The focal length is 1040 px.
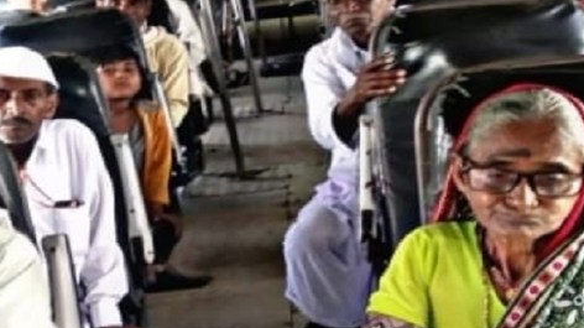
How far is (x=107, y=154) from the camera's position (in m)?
3.32

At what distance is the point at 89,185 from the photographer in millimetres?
3083

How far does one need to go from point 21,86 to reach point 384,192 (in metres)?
1.14

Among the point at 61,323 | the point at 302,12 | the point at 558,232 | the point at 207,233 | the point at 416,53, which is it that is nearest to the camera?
the point at 558,232

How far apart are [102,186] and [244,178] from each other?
3327mm

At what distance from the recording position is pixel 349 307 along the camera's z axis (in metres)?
3.71

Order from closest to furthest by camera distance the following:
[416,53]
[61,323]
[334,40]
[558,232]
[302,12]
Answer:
[558,232] < [61,323] < [416,53] < [334,40] < [302,12]

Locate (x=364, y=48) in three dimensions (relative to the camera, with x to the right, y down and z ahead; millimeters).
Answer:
(263, -420, 3831)

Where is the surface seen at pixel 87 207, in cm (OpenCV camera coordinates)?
(-61, 13, 307)

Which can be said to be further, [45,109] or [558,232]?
[45,109]

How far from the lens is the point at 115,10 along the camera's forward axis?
475cm

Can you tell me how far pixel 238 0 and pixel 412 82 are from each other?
5.10 metres

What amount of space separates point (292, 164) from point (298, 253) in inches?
121

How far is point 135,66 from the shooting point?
4.33m

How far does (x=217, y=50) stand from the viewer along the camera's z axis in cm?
661

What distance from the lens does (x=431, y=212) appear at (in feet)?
6.88

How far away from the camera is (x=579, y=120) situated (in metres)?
1.69

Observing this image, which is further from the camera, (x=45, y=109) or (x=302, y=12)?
(x=302, y=12)

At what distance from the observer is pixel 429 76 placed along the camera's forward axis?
2.84 m

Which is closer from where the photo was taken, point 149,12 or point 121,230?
point 121,230

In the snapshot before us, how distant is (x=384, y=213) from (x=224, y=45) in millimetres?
7342

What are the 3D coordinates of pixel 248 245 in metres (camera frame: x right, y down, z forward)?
(-0.22, 0.41, 5.18)

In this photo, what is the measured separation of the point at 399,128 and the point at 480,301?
104cm
